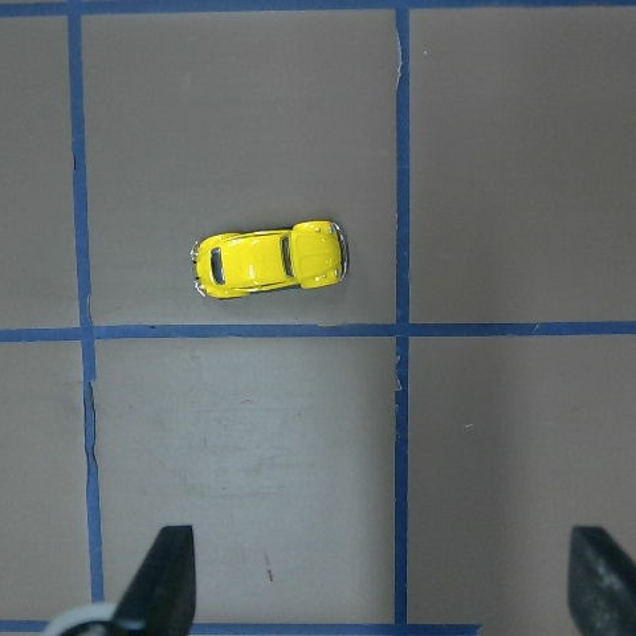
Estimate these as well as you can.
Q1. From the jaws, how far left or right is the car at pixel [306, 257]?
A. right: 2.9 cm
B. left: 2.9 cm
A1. B

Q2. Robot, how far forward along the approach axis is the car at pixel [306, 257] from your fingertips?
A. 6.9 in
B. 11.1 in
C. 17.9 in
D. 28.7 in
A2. B

